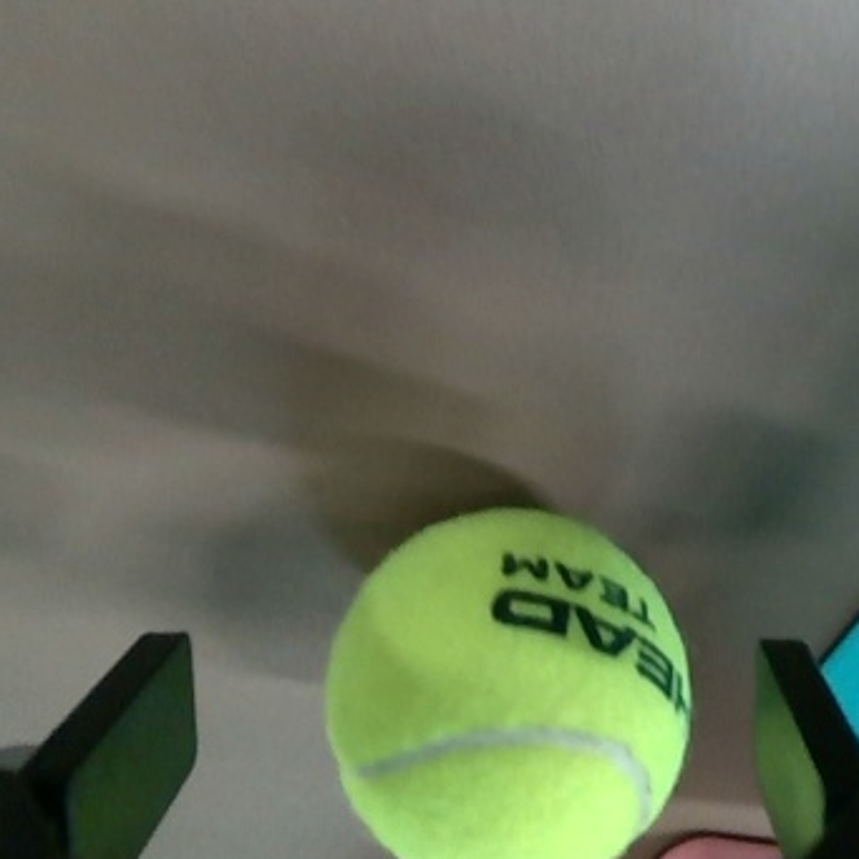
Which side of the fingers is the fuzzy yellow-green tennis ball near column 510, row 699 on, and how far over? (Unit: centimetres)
Right by 0.5 centimeters.

